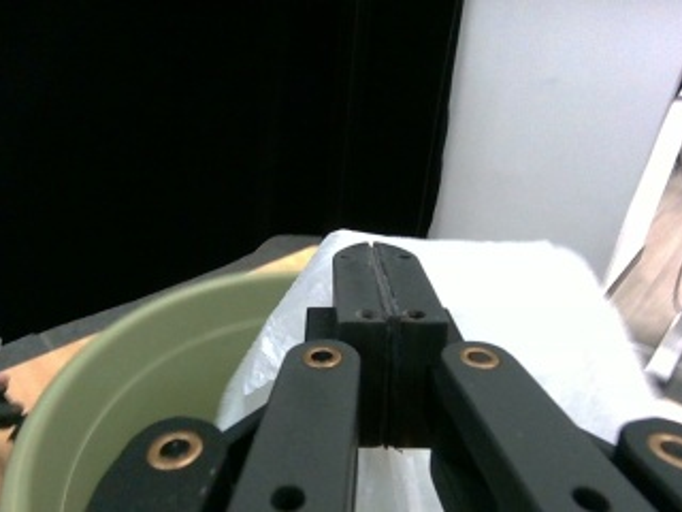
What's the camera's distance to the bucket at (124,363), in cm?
22.4 centimeters
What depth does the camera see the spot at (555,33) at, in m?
1.543 meters
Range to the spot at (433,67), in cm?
147.7 centimeters
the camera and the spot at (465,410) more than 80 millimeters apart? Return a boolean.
False
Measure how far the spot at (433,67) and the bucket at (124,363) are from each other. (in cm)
146.9 centimeters
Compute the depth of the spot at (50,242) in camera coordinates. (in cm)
117.4 centimeters
